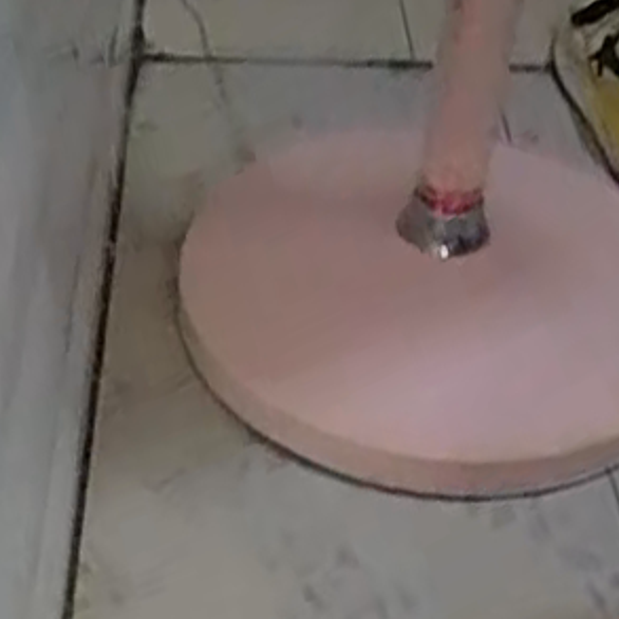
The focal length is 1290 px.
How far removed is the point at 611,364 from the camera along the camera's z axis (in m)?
0.800

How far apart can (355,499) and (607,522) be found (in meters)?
0.143

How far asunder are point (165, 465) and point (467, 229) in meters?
0.243

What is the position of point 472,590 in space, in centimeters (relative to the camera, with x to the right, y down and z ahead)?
(8.7, 15.1, 70.3)

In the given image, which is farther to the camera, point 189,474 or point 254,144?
point 254,144

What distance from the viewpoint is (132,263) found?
0.898 meters

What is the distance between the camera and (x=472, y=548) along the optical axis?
727 mm

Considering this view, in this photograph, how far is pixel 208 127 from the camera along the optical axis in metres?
1.169

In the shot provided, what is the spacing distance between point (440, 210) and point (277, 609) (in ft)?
0.951

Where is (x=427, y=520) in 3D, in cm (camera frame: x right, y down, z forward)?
(6.6, 11.9, 73.1)

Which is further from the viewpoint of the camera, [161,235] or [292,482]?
[161,235]

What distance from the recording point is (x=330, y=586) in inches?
27.45

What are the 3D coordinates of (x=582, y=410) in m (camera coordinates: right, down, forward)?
(0.161, 0.060, 0.774)

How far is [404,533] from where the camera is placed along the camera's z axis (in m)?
0.725

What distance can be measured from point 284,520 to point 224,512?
3.4 centimetres

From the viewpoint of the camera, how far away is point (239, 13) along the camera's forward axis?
3.866ft

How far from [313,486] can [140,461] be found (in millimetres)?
109

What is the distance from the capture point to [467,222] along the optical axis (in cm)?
82.9

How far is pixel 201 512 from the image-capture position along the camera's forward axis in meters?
0.735

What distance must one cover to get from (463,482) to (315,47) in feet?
2.238

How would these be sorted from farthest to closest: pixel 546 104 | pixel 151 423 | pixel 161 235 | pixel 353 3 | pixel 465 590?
pixel 353 3
pixel 546 104
pixel 161 235
pixel 151 423
pixel 465 590

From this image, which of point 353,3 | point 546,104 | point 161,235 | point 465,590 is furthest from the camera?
point 353,3

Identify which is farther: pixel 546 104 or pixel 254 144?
pixel 546 104
